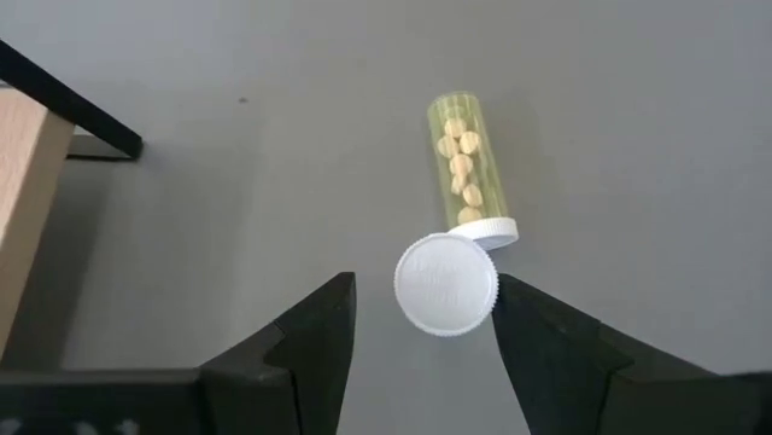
Depth aside, aligning with the yellowish bottle seen at (480, 221) needs a move of 2 cm to the right and 1 cm up.
To aim the arm at the white cap seen at (446, 278), jog it 0 cm to the right and 1 cm up.
The yellowish bottle seen at (480, 221) lies ahead of the gripper tips, along the gripper axis, by 4 cm.
